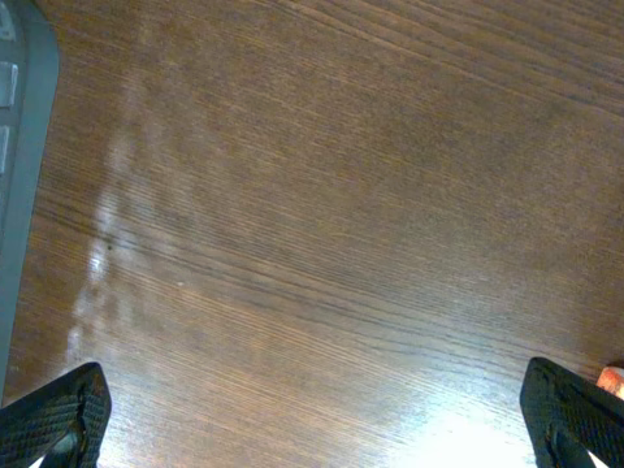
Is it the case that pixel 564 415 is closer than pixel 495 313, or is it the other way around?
pixel 564 415

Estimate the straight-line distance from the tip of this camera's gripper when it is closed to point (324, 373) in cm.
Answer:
19.5

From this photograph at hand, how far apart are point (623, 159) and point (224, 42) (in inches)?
8.95

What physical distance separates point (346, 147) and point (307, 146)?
0.022 metres

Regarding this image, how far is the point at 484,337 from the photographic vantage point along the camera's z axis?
0.259 metres

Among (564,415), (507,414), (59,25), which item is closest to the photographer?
(564,415)

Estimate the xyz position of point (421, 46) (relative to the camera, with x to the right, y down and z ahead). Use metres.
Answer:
(0.058, -0.100, 0.223)

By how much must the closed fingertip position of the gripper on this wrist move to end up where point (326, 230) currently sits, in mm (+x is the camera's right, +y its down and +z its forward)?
(8, -36, 160)

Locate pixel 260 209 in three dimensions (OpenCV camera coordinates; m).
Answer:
(-0.031, -0.015, 0.257)

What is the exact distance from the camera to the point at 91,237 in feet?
0.911

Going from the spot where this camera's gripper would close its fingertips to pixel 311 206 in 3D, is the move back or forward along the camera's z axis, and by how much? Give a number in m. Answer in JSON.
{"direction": "forward", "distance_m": 0.158}

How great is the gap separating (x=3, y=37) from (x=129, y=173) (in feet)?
0.297

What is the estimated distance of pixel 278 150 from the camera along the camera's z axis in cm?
24.7

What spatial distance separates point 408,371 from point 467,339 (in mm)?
43

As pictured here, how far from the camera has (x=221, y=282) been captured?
0.274 m

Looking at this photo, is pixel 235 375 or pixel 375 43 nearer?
pixel 375 43

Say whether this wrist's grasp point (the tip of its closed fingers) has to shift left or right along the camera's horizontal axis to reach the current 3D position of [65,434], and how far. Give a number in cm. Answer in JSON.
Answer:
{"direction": "left", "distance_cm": 4.8}

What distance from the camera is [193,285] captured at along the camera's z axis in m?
0.277

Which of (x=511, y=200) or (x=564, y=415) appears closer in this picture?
(x=564, y=415)

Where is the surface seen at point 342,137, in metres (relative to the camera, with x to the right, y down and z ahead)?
(0.017, -0.055, 0.240)

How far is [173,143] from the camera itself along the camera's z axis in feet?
0.834

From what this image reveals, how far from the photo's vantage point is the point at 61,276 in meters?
0.289

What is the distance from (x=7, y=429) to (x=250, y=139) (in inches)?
7.90

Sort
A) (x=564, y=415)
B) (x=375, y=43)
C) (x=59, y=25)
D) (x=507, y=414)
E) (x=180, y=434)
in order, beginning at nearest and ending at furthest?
(x=564, y=415), (x=375, y=43), (x=59, y=25), (x=507, y=414), (x=180, y=434)

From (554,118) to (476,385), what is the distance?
16.7cm

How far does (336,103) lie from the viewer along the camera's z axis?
236mm

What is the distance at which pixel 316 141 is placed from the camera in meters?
0.243
